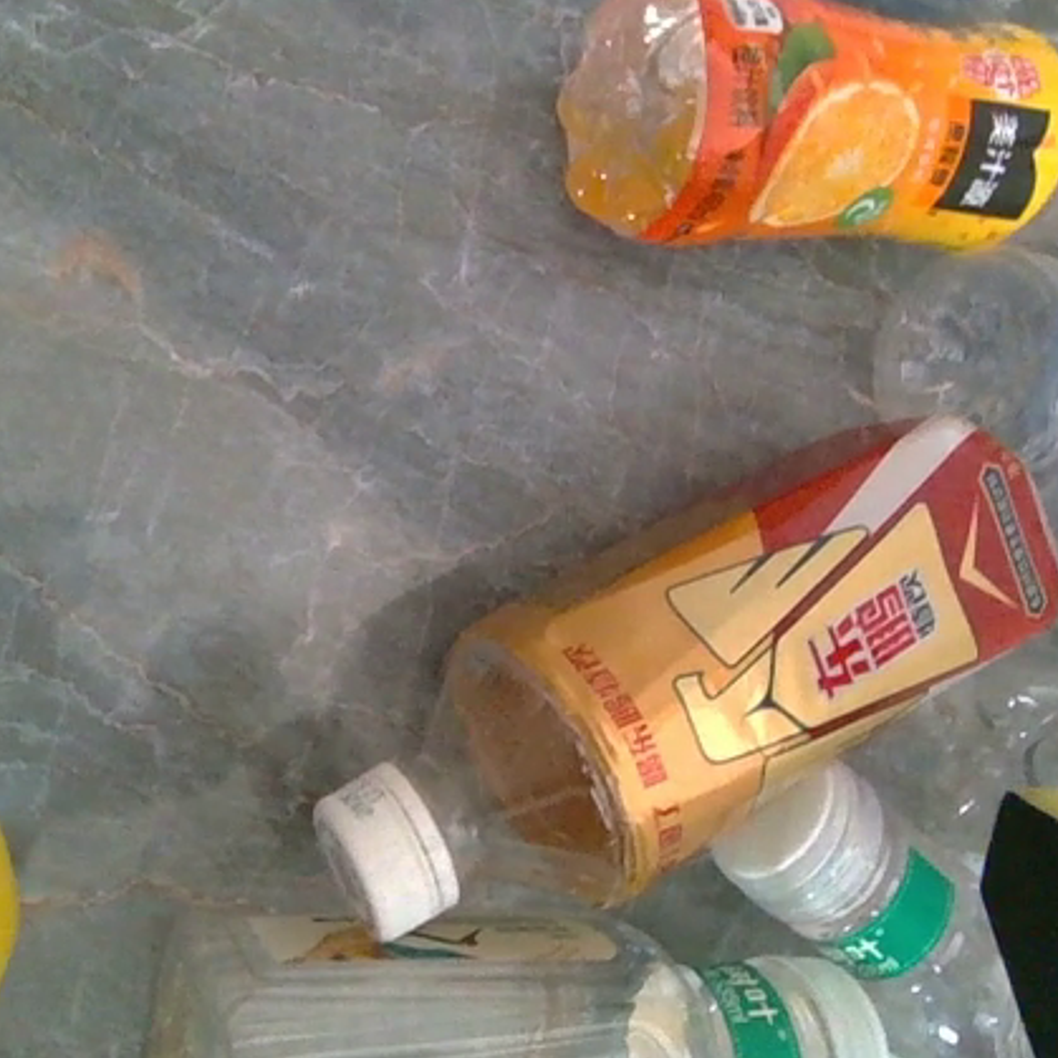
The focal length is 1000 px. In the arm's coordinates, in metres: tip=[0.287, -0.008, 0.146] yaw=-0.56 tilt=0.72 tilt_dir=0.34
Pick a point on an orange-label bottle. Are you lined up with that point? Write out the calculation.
Orange-label bottle: pixel (710, 662)
Where the gripper would land if lowered straight down: (202, 693)
Error right in the image ≈ 0.085 m
Error up in the image ≈ 0.006 m
Image right, in the arm's axes = (cos(yaw), sin(yaw)) = (cos(-0.56), sin(-0.56)) = (0.847, -0.531)
Image up, in the arm's axes = (-sin(yaw), cos(yaw)) = (0.531, 0.847)
Move = error right · image right + error up · image up = 0.085 · (0.847, -0.531) + 0.006 · (0.531, 0.847) = (0.075, -0.040) m
Goal = tip + move = (0.287, -0.008) + (0.075, -0.040) = (0.362, -0.048) m
Length of the move = √(0.075² + (-0.040)²) = 0.085 m
Lined up (within 0.02 m)? 0.085 ≥ 0.02, so no
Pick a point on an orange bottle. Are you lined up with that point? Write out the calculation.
Orange bottle: pixel (733, 104)
Where the gripper would land if lowered straight down: (202, 693)
Error right in the image ≈ 0.099 m
Error up in the image ≈ 0.125 m
Image right, in the arm's axes = (cos(yaw), sin(yaw)) = (cos(-0.56), sin(-0.56)) = (0.847, -0.531)
Image up, in the arm's axes = (-sin(yaw), cos(yaw)) = (0.531, 0.847)
Move = error right · image right + error up · image up = 0.099 · (0.847, -0.531) + 0.125 · (0.531, 0.847) = (0.150, 0.053) m
Goal = tip + move = (0.287, -0.008) + (0.150, 0.053) = (0.437, 0.045) m
Length of the move = √(0.150² + 0.053²) = 0.159 m
Lined up (within 0.02 m)? 0.159 ≥ 0.02, so no
